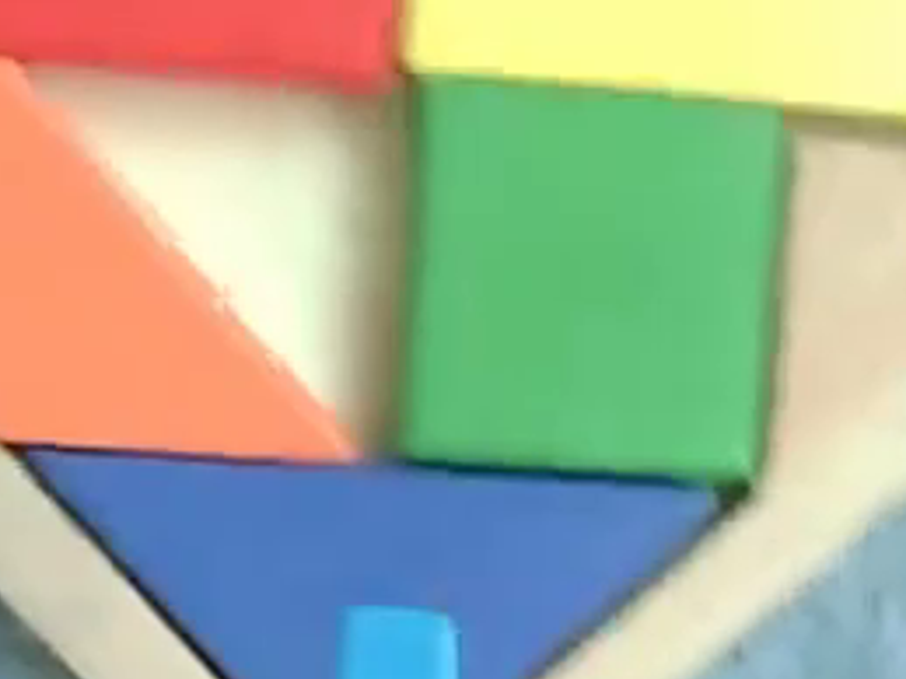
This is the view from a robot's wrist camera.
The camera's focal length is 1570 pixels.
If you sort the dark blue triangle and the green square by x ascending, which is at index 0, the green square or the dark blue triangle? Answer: the dark blue triangle
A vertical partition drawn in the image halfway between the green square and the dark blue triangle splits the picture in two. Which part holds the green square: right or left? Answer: right
